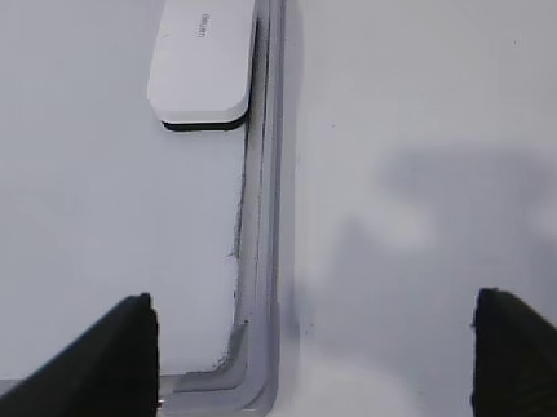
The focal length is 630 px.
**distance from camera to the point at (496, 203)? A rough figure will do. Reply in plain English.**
The distance from the camera to the point at (496, 203) comes out to 361 mm.

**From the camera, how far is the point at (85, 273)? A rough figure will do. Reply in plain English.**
The distance from the camera to the point at (85, 273) comes out to 356 mm.

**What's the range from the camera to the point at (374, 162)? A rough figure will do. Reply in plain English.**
The point at (374, 162) has a depth from the camera of 386 mm.

